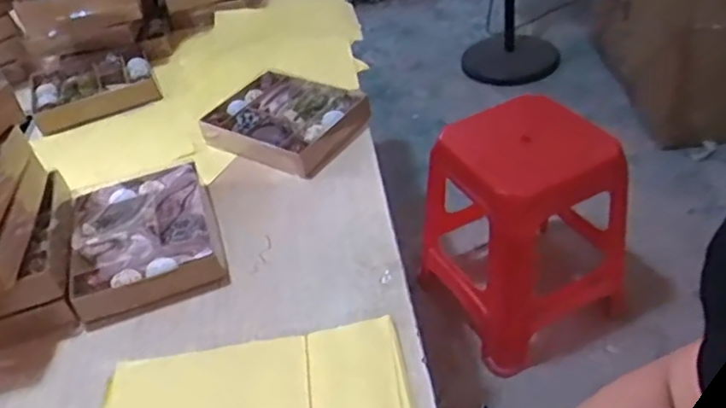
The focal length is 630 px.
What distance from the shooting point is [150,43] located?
1.154m

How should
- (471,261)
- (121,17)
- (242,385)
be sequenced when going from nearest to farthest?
(242,385)
(121,17)
(471,261)

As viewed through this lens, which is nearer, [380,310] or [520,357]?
[380,310]

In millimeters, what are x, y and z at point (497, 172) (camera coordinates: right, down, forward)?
(258, -60, 1201)

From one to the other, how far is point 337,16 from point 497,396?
0.835m

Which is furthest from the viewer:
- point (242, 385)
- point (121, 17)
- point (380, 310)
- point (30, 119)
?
point (121, 17)

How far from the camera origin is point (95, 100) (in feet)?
3.340

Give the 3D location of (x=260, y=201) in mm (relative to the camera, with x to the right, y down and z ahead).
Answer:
(-133, -4, 814)

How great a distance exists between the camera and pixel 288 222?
2.563 feet

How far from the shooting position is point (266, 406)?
56.7 cm

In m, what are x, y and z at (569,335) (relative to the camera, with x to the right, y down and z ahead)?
(0.461, 0.295, 1.403)

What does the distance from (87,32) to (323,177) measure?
1.901 ft

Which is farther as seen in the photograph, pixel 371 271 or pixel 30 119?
pixel 30 119

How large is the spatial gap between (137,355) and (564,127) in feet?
2.988

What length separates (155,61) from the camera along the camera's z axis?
1.159 meters

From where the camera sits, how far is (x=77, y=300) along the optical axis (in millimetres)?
671

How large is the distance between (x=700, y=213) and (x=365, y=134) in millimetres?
1142

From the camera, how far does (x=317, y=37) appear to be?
3.788ft

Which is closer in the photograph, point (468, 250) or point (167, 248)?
point (167, 248)

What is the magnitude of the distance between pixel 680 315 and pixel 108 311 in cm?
120.3

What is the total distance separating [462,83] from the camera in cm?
217.1

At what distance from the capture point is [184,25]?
125.2 centimetres

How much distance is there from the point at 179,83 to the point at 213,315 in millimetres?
530
